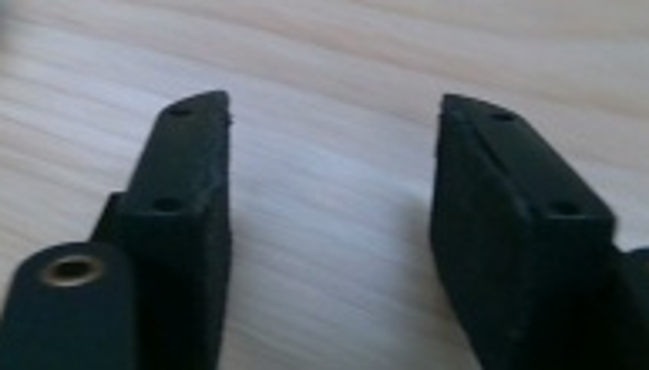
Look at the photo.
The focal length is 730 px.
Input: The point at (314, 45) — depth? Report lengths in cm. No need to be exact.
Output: 13 cm
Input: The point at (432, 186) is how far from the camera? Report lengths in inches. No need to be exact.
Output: 5 in
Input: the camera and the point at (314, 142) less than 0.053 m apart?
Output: no
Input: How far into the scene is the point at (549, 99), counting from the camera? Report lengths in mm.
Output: 125 mm
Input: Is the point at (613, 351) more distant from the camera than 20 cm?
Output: no
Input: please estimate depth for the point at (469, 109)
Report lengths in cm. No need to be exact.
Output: 9 cm
